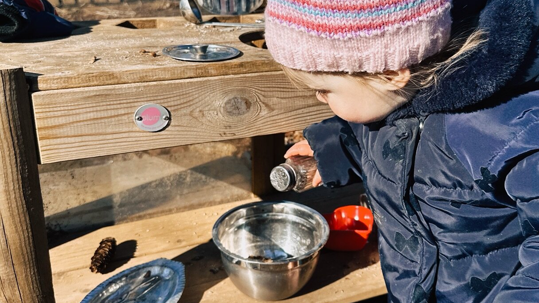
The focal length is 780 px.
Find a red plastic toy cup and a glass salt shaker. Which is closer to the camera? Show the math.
Red plastic toy cup: at (349, 227), depth ≈ 117.7 cm
Glass salt shaker: at (294, 174), depth ≈ 94.2 cm
Depths: 94.2 < 117.7
Closer: glass salt shaker
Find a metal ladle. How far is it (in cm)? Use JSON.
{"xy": [197, 17], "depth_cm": 107.2}
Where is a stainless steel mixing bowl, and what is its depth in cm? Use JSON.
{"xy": [270, 246], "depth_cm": 112.3}
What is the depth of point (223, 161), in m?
1.334
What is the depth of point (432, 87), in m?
0.766
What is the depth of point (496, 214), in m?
0.780
